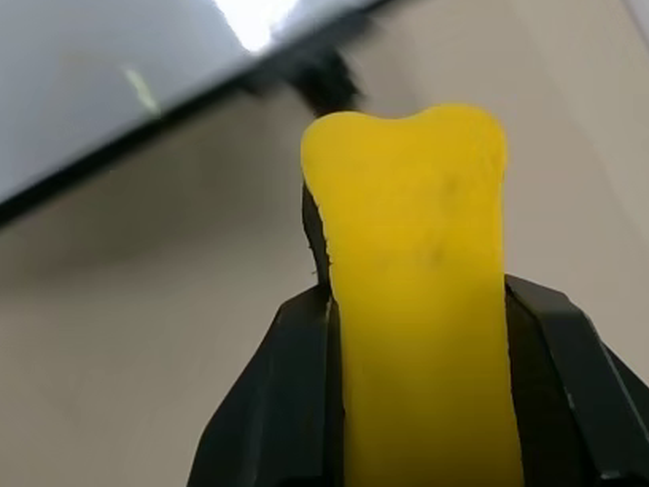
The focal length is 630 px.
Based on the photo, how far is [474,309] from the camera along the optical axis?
0.084m

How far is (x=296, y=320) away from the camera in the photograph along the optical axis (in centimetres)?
8.1

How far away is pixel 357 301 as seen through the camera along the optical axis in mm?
85

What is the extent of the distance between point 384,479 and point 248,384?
0.90 inches

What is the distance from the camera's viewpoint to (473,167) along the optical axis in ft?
0.293

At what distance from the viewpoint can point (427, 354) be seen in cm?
8.3

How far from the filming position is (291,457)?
6.3cm

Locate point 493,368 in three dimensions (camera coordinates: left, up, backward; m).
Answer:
(-0.023, -0.017, -0.082)

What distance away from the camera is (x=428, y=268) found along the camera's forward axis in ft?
0.280

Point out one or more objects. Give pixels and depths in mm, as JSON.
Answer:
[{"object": "eraser", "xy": [420, 344], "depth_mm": 83}]

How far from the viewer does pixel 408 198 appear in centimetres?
8.7

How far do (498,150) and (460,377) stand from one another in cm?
3.3

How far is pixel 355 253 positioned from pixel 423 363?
0.68 inches

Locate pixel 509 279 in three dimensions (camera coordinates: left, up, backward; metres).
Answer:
(-0.027, -0.005, -0.091)
